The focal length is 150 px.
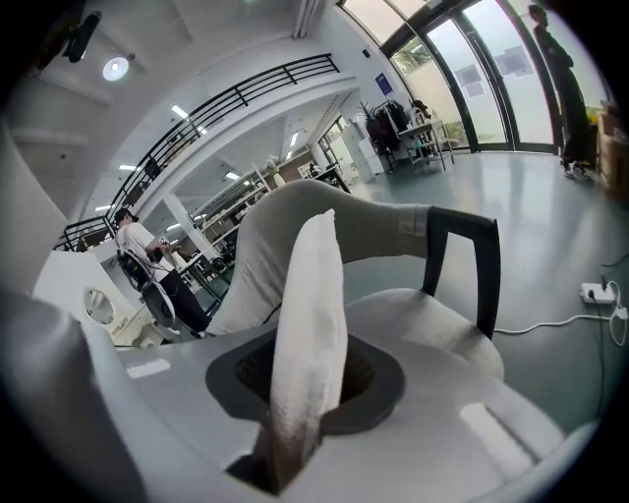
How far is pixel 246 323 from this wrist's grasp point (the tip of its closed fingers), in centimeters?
27.8

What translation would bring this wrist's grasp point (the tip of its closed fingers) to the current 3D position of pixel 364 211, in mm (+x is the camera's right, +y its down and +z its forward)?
(121, -134, 201)

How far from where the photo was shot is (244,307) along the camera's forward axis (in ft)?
1.061

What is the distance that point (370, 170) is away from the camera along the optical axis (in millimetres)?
3763

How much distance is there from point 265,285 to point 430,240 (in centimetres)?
38.5

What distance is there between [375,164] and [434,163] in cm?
161.8

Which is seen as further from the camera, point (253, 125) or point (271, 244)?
point (253, 125)

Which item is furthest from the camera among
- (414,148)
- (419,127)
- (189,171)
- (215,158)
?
(215,158)

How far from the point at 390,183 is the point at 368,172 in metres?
1.668

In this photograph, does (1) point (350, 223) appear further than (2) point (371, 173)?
No

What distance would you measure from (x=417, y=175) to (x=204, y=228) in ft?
14.682

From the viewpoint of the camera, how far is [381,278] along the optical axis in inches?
36.11

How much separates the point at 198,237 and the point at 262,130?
10.405ft

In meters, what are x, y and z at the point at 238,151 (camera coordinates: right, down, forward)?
(-2.074, -2.747, 3.514)

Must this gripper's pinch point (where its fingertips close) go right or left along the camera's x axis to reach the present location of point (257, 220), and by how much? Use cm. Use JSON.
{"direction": "left", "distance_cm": 14.1}

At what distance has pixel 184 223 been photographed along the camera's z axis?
2.774 meters

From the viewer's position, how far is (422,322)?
23.3 cm

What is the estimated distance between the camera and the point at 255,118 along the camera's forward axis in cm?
245.0

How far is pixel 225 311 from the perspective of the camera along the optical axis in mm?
289

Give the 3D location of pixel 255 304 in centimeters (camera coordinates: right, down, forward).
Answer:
(-14.2, 13.8, 34.5)

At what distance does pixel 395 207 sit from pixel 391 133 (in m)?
3.562

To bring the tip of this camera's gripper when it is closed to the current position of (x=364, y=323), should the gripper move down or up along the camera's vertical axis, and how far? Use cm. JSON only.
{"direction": "down", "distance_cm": 11.9}

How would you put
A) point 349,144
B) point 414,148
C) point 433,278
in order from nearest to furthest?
point 433,278 < point 414,148 < point 349,144

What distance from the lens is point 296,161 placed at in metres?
5.022

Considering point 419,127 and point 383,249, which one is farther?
point 419,127

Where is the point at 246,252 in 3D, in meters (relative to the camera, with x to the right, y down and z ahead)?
(-0.171, 0.011, 0.369)

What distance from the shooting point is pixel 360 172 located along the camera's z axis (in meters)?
4.181
